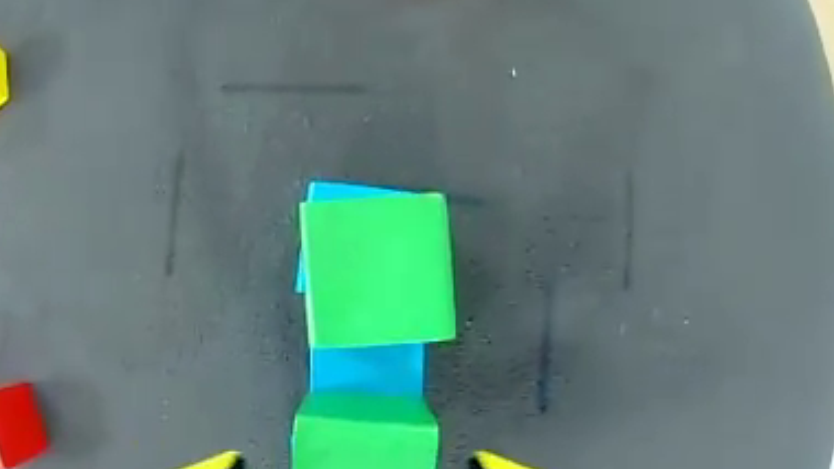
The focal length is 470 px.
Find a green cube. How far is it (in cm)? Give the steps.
Position in the image: (375, 252)
Edges: (306, 275), (453, 266)
Span in the image = √((453 − 306)² + (275 − 266)²) = 147 px
Physical span ≈ 2.9 cm
Distance = focal length × physical span / span in the image = 470 × 2.9 / 147 = 9.3 cm
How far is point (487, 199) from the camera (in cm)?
14.7
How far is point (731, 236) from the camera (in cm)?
14.6
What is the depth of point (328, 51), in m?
0.15
